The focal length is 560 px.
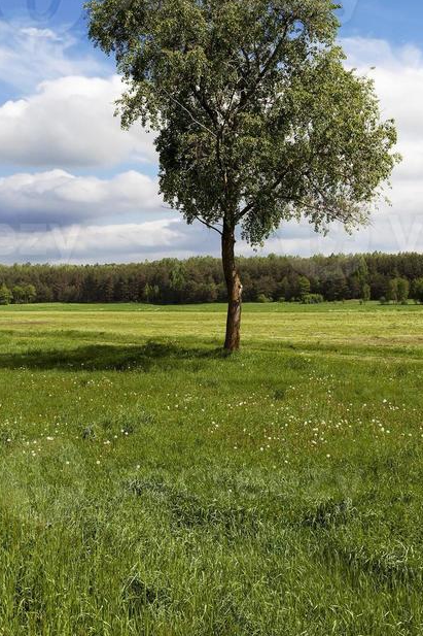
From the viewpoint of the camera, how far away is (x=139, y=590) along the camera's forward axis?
6592 mm

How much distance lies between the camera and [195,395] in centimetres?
2055

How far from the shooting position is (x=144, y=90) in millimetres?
27660

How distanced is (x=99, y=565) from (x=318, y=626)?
8.13 ft

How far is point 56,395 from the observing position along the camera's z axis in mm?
21419

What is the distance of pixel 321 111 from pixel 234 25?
654 cm

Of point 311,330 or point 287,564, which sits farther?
point 311,330

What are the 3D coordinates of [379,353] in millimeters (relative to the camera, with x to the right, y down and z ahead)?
(10704, 2136, 35952)

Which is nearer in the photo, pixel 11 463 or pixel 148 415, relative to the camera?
pixel 11 463

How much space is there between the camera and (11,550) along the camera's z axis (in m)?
6.95

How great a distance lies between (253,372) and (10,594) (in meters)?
18.7

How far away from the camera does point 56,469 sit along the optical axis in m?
11.7

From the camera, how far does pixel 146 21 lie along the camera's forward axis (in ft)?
92.2

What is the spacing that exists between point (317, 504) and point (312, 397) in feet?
33.4

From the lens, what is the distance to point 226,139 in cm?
2797

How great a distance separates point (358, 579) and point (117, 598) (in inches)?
114

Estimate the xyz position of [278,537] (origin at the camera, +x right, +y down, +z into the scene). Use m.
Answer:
(0.95, 3.04, 8.32)

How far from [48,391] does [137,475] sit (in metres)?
12.0

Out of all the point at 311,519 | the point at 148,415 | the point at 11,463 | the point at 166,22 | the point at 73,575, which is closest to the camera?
the point at 73,575

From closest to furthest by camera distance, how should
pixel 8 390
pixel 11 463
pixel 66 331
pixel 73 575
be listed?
pixel 73 575
pixel 11 463
pixel 8 390
pixel 66 331

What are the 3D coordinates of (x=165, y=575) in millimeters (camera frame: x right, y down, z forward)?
(-509, 2862, 6769)

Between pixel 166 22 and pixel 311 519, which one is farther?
pixel 166 22

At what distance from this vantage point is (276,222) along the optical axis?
1201 inches
